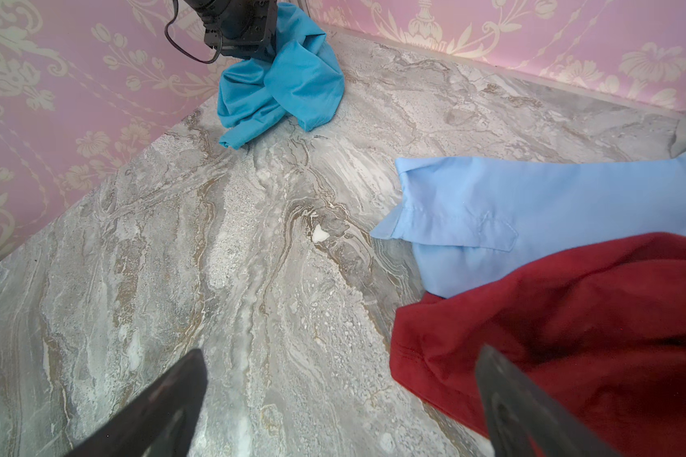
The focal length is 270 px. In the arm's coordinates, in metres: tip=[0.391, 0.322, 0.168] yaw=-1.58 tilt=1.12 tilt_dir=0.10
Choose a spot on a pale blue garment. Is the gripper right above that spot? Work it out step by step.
Pale blue garment: at (484, 215)
Spot straight below the gripper: (380, 397)
Error right in the picture: about 0.110 m
Error up in the picture: about 0.124 m
Picture right, in the arm's axes = (cos(yaw), sin(yaw)) = (cos(-1.58), sin(-1.58)) = (-0.009, -1.000)
Picture up, in the arm's axes = (-sin(yaw), cos(yaw)) = (1.000, -0.009)
Move = error right * picture right + error up * picture up = 0.110 * (-0.009, -1.000) + 0.124 * (1.000, -0.009) = (0.123, -0.111) m
Target = tip + move = (0.391, 0.322) + (0.123, -0.111) = (0.514, 0.211) m
Length of the move = sqrt(0.123^2 + (-0.111)^2) = 0.166 m
Lined up (within 0.02 m)? 0.166 >= 0.02, so no
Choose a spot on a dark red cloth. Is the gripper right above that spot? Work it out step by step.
Dark red cloth: at (606, 318)
Spot straight below the gripper: (380, 397)
Error right in the picture: about 0.144 m
Error up in the picture: about 0.029 m
Picture right, in the arm's axes = (cos(yaw), sin(yaw)) = (cos(-1.58), sin(-1.58)) = (-0.009, -1.000)
Picture up, in the arm's axes = (-sin(yaw), cos(yaw)) = (1.000, -0.009)
Move = error right * picture right + error up * picture up = 0.144 * (-0.009, -1.000) + 0.029 * (1.000, -0.009) = (0.028, -0.144) m
Target = tip + move = (0.391, 0.322) + (0.028, -0.144) = (0.419, 0.178) m
Length of the move = sqrt(0.028^2 + (-0.144)^2) = 0.147 m
Lined up (within 0.02 m)? 0.147 >= 0.02, so no
